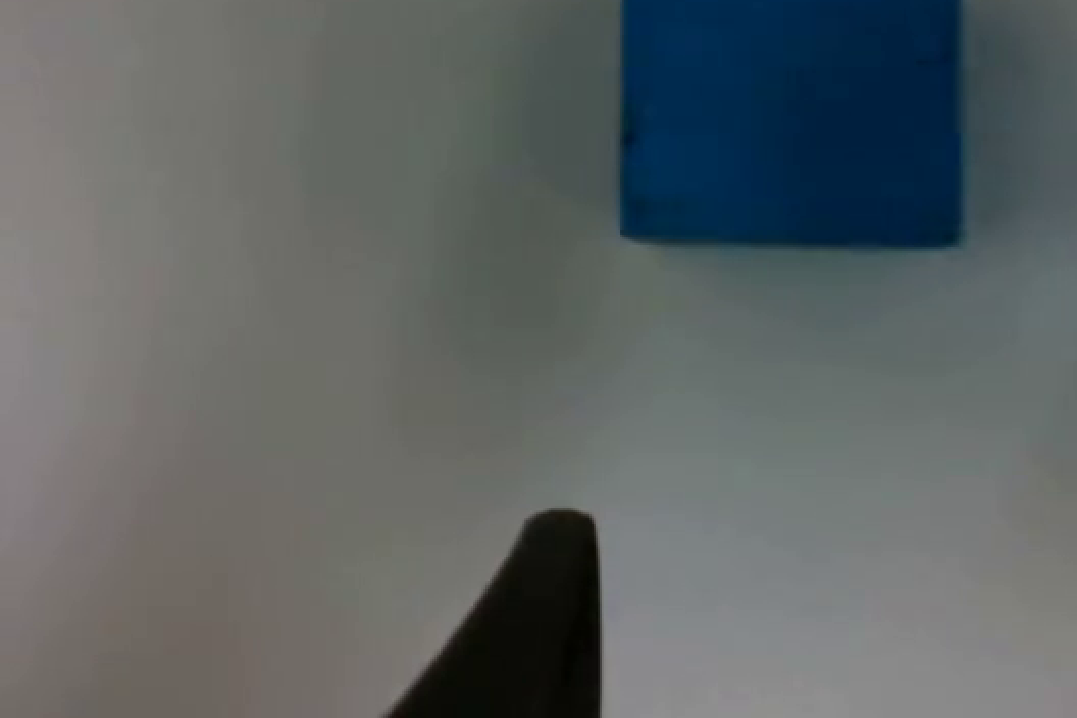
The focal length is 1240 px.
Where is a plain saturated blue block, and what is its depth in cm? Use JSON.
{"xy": [794, 78], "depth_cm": 18.0}
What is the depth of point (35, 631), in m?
0.229
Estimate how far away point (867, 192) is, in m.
0.179
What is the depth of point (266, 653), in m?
0.226
